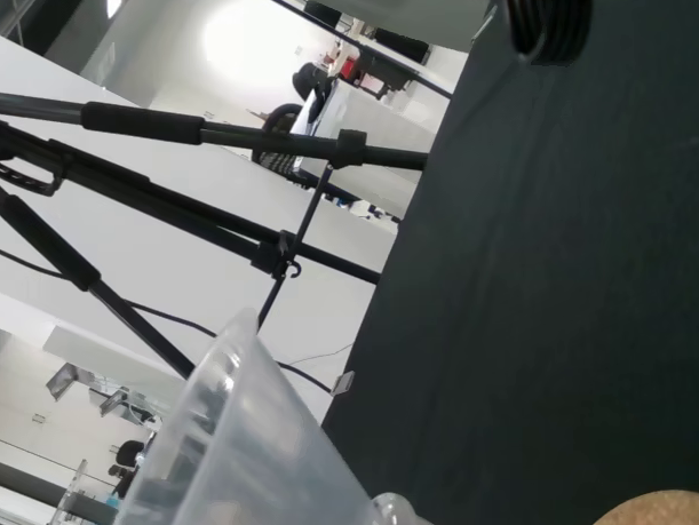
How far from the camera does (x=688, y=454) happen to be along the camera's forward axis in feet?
0.64

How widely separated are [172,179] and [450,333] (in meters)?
1.94

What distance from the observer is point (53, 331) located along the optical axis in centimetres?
221.8

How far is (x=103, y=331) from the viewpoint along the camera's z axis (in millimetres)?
2131

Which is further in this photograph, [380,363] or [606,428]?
[380,363]

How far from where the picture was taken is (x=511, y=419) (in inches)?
11.61

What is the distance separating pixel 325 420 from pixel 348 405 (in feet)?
0.17

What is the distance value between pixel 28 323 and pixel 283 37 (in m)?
4.65

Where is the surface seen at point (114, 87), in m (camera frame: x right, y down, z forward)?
(-2.110, -1.580, 6.367)

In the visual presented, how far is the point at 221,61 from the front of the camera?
6358mm

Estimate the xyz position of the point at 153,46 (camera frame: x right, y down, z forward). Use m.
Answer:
(-1.760, -1.952, 6.366)

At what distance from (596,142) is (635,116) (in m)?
0.03

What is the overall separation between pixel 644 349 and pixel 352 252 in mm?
2129

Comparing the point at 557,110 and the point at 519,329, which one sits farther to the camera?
the point at 557,110

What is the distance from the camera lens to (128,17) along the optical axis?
249.17 inches

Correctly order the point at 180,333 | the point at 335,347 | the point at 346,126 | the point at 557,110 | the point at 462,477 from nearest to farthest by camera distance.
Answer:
the point at 462,477
the point at 557,110
the point at 180,333
the point at 335,347
the point at 346,126

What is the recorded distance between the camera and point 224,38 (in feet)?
20.75

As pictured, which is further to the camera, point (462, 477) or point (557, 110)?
point (557, 110)

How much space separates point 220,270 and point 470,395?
1.85 meters

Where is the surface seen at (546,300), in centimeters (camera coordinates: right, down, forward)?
(8.9, 1.7, 31.4)

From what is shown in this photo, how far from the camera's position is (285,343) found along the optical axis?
2167mm

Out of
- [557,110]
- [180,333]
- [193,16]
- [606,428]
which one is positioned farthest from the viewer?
[193,16]

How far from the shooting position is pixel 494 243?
0.41 metres
